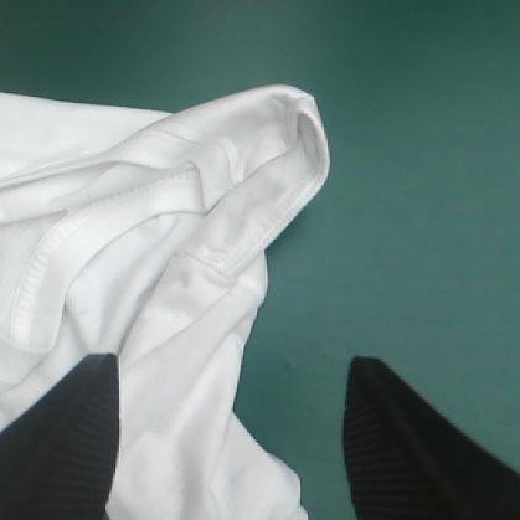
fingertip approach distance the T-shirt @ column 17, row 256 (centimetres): 21
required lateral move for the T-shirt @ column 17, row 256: left
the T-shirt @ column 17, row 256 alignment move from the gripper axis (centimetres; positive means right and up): (-12, -6)
